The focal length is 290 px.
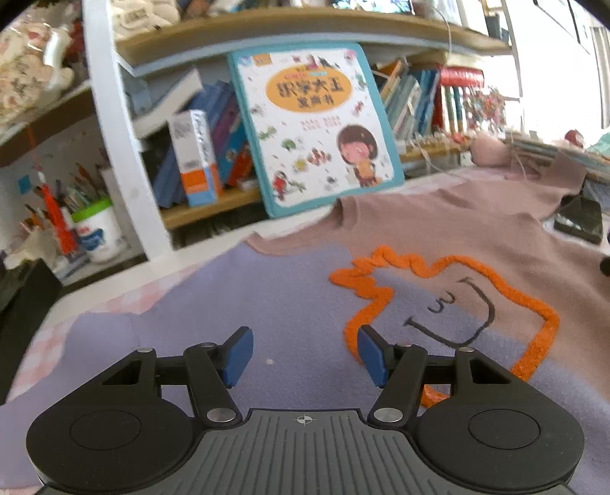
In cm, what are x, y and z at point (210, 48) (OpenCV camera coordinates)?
(-16.7, -37.5, 37.1)

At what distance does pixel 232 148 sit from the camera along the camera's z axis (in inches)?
17.02

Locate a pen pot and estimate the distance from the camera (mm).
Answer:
(96,232), 369 mm

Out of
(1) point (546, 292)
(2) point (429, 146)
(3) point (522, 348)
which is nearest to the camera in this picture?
(3) point (522, 348)

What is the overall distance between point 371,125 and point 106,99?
0.406 metres

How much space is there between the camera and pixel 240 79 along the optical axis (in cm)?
35.7

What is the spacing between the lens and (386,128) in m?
0.437

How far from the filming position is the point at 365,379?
14.6 centimetres

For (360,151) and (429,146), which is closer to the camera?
(360,151)

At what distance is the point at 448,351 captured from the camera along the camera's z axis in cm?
14.6

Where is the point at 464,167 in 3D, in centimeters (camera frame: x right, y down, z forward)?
(33.5, -20.2, 51.3)

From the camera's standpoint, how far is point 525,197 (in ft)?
1.078

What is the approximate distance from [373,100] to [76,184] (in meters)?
0.595

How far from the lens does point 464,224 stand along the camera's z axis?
0.279 metres

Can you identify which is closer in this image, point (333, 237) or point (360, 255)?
point (360, 255)

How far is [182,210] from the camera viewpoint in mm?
401

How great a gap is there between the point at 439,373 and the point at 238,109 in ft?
1.518

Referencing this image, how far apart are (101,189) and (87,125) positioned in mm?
192
